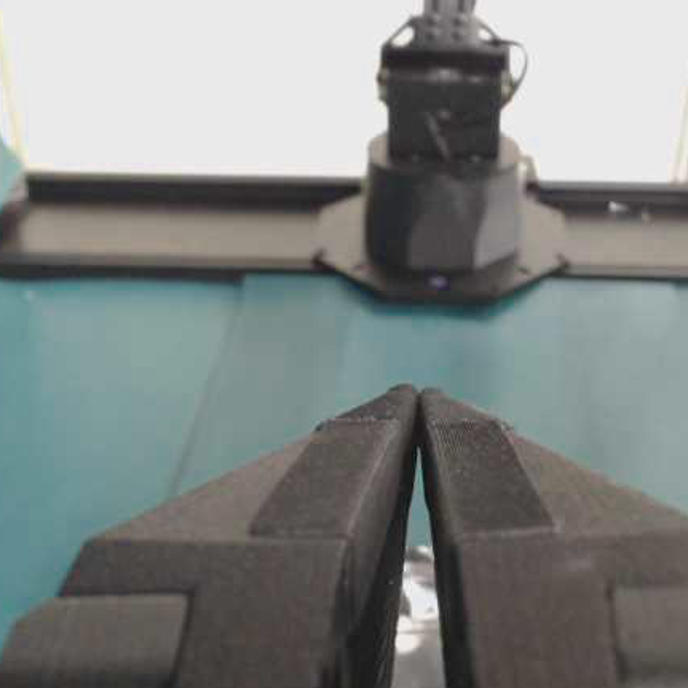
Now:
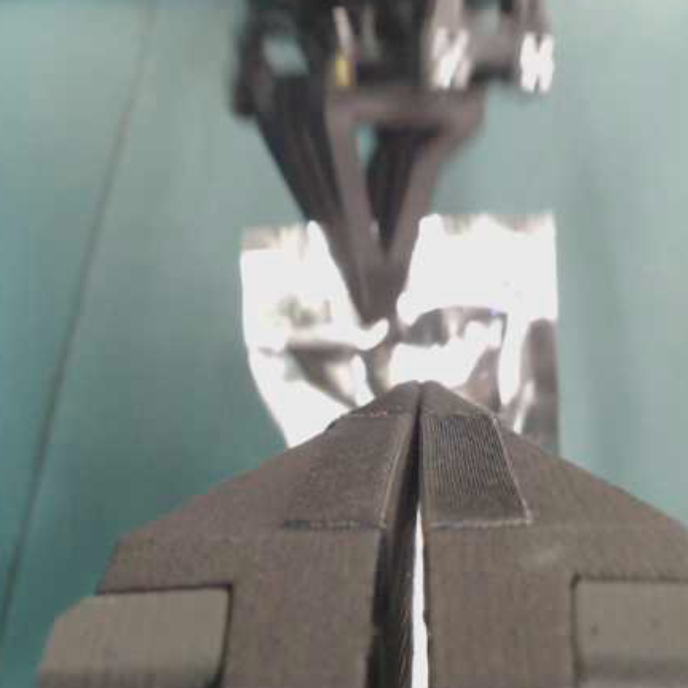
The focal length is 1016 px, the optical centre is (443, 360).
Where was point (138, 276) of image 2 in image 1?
[216, 432]
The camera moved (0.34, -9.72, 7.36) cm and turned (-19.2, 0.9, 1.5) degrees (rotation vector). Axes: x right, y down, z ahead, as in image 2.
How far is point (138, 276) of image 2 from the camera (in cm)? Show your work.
In image 1: (216, 432)
Lens distortion: small
With the camera's turn undone = (216, 432) rotated by (19.2, -0.9, -1.5) degrees = (189, 91)
Shift in y = 91 − 276 = -185 px
Pixels from centre = 91 − 360 = -269 px
Depth = (focal length × move down − pixels from centre × move ahead) ÷ shift = (1016 × (-9.72) − (-269) × 7.36) ÷ (-185) = (-9875.52 − (-1979.84)) ÷ (-185) = -7895.68 ÷ (-185) = 42.7 cm
